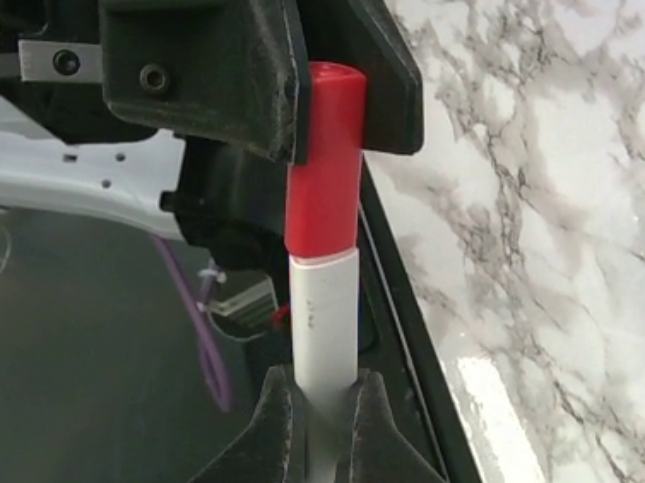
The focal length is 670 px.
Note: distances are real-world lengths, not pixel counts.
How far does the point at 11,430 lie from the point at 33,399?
39 mm

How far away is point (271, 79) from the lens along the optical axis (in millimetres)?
100

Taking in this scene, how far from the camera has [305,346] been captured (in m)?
0.121

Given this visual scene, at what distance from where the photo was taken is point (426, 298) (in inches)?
18.45

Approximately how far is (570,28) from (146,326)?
421mm

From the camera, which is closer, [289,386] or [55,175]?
[289,386]

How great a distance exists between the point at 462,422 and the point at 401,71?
1.197ft

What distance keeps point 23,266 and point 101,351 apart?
0.173 meters

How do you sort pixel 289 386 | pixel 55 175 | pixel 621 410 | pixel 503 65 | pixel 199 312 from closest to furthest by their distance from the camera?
pixel 289 386 → pixel 621 410 → pixel 55 175 → pixel 503 65 → pixel 199 312

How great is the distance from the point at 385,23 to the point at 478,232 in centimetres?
37.7

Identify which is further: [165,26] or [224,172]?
[224,172]

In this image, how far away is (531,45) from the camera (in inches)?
19.52

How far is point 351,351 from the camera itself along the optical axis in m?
0.123

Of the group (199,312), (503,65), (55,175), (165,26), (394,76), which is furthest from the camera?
(199,312)

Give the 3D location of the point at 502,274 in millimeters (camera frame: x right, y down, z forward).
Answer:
(121, 23, 445)

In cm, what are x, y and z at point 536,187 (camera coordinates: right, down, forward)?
(14.6, -3.6, 45.5)

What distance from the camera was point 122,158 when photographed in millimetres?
420

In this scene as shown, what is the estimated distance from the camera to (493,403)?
1.373 feet

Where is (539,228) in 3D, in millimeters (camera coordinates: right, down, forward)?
(145, -8, 443)

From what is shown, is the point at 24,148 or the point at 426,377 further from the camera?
the point at 426,377

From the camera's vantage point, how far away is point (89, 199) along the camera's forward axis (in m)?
0.420

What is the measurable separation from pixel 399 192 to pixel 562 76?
0.464 feet

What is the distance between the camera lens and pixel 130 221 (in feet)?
1.431
